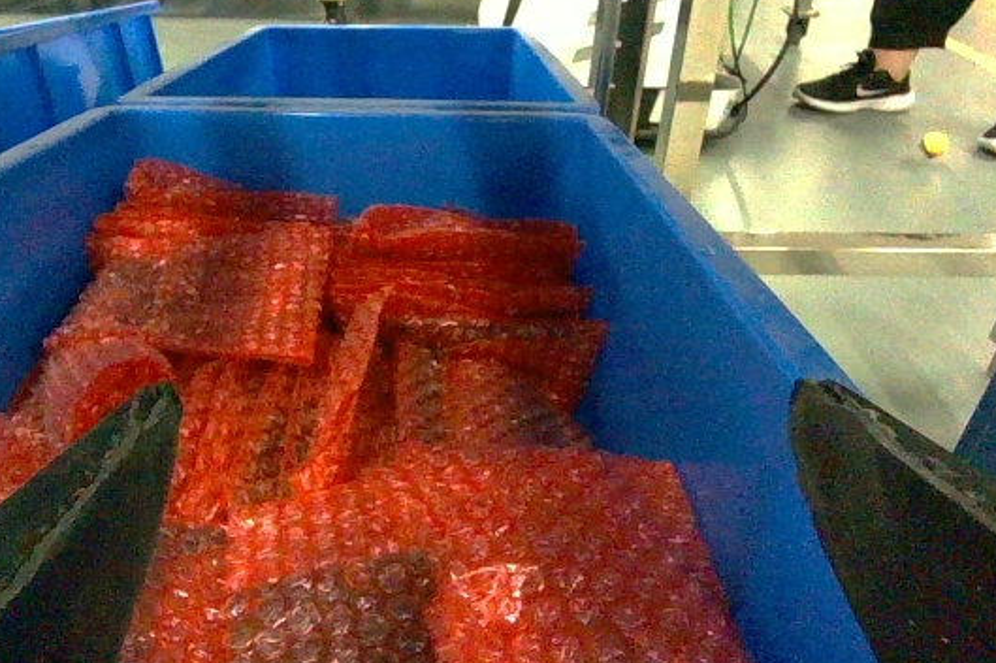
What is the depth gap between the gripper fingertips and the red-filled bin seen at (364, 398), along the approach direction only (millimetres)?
177 millimetres more.
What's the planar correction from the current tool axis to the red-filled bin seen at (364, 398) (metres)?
To center the red-filled bin seen at (364, 398) on the tool axis, the gripper moves 0.033 metres left and 0.156 metres down.
